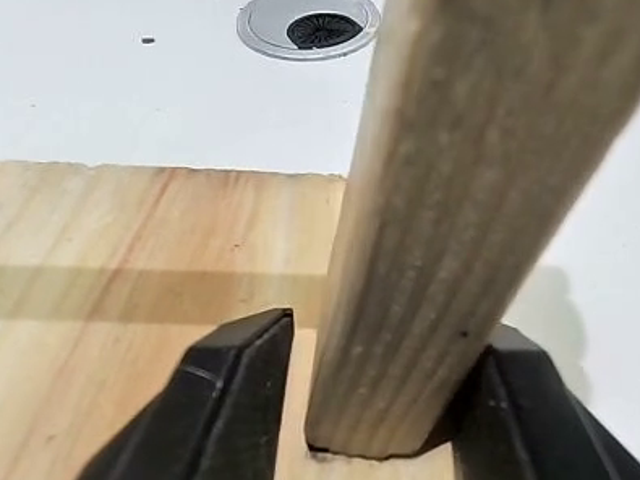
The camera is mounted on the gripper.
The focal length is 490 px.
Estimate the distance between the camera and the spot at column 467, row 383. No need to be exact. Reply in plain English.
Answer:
Estimated at 3 inches.
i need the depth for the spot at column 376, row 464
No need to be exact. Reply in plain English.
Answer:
About 4 inches.
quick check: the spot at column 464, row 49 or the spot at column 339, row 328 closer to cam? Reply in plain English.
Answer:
Closer: the spot at column 464, row 49
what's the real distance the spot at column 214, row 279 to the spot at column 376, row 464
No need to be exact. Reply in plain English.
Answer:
approx 2 inches
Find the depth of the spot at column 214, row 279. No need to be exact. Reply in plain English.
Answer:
Approximately 5 inches.
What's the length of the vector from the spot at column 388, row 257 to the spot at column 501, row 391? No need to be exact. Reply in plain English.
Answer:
Around 1 inch, point to point.
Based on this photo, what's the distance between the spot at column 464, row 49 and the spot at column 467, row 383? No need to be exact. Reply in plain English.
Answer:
I'd say 2 inches.
